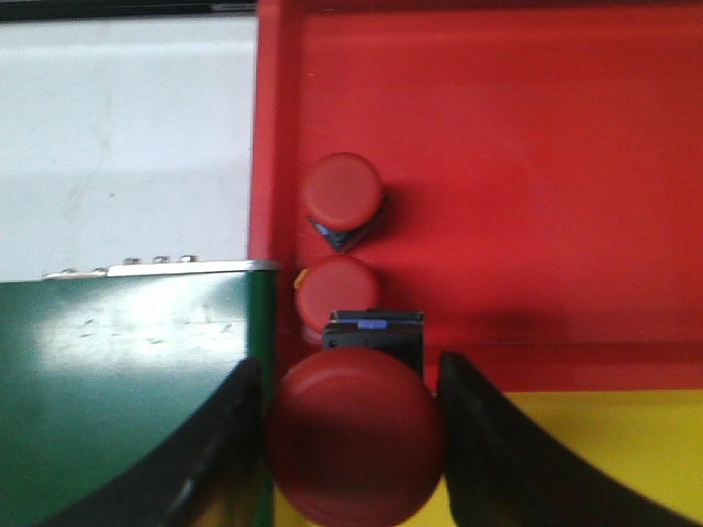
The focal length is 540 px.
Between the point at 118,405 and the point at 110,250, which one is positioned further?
the point at 110,250

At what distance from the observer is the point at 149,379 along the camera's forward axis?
0.835 feet

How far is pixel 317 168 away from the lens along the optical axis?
0.258m

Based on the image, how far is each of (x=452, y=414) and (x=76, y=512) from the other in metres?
0.063

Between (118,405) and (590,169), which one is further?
(590,169)

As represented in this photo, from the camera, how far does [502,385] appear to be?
28.1 cm

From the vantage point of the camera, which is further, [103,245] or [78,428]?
[103,245]

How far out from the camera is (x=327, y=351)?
0.349 feet

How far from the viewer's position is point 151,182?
1.122 feet

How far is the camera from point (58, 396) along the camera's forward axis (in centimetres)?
25.5

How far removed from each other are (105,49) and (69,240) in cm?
12.8

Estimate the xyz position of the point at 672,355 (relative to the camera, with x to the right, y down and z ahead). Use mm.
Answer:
(173, 56, 291)

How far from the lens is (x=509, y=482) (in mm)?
71

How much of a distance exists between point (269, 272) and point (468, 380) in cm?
17.6

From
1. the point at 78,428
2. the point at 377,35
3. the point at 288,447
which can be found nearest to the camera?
the point at 288,447

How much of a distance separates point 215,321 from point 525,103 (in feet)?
0.746

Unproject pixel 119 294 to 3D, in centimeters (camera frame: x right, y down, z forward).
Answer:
(-11.0, 2.1, 26.1)

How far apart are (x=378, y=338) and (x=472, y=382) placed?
0.025 m

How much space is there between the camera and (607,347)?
303 millimetres

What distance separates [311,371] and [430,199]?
9.47 inches

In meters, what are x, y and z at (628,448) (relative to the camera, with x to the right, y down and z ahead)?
(0.156, 0.110, 0.303)

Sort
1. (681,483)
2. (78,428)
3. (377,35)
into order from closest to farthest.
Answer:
(78,428) → (681,483) → (377,35)

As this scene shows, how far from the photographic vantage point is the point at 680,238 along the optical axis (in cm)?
31.9
